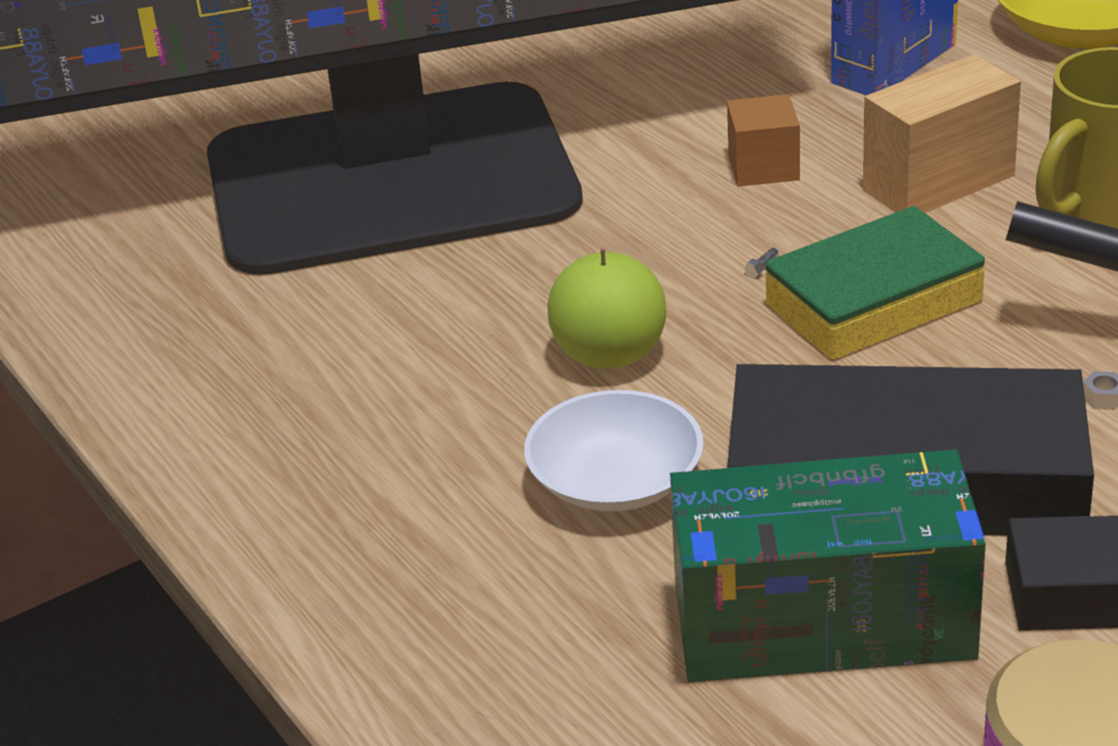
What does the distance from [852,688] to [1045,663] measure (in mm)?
91

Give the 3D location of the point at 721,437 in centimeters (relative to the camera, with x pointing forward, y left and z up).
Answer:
(112.5, -8.5, -3.3)

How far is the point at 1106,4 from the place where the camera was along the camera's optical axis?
4.818 ft

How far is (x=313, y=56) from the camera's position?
1292mm

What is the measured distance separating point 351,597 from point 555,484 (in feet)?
0.39

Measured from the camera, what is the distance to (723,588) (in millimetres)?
949

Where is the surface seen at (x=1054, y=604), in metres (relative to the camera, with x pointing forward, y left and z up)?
(0.983, -0.226, -0.105)

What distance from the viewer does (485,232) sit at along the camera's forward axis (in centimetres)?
129.4

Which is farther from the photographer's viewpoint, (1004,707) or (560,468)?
(560,468)

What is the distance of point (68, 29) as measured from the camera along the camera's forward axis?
4.093ft

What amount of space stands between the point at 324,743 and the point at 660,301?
32.2cm

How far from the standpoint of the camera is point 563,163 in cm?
133.9

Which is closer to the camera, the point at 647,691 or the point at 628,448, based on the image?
the point at 647,691

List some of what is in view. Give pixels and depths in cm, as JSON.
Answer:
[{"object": "bolt", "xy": [759, 264], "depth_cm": 123.7}, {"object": "sponge", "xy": [874, 281], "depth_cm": 117.7}]

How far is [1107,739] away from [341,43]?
639 mm

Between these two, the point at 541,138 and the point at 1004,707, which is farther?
the point at 541,138

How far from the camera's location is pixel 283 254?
1278mm

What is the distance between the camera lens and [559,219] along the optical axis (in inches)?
51.23
